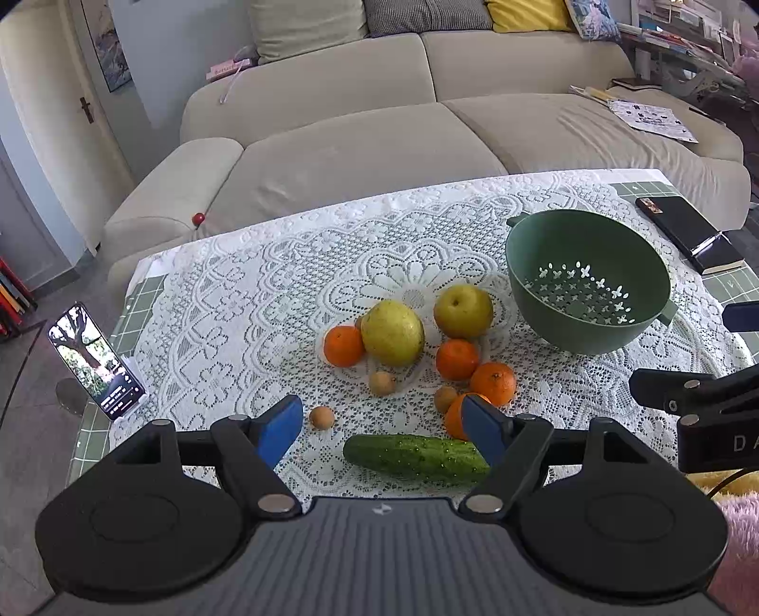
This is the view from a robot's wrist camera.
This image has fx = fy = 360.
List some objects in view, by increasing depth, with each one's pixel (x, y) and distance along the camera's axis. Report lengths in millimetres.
1. green cucumber: [404, 456]; 277 mm
2. small brown longan: [444, 397]; 325 mm
3. small brown longan: [322, 417]; 335 mm
4. smartphone: [89, 356]; 336 mm
5. small brown longan: [381, 383]; 347 mm
6. green plastic colander: [585, 282]; 411 mm
7. beige pillow: [282, 29]; 948 mm
8. beige sofa: [366, 117]; 1013 mm

